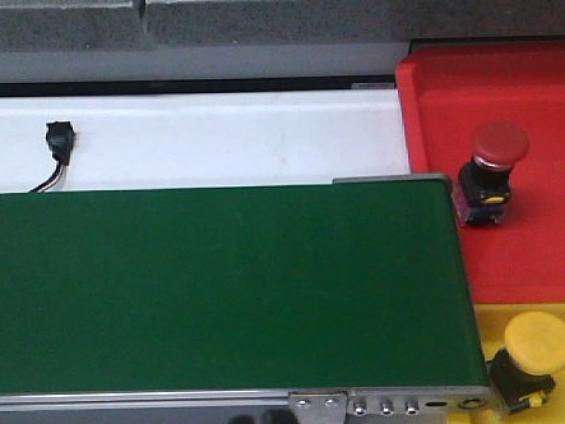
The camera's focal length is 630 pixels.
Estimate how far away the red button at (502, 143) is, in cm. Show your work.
Actual span ≈ 3.5 cm
Edge pixels: (473, 143), (528, 143)
Apparent span = 528 - 473 = 55 px
Distance = focal length · actual span / apparent span = 630 · 3.5 / 55 = 40.1 cm
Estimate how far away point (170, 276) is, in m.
0.388
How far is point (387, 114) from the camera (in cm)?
55.4
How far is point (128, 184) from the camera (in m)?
0.524
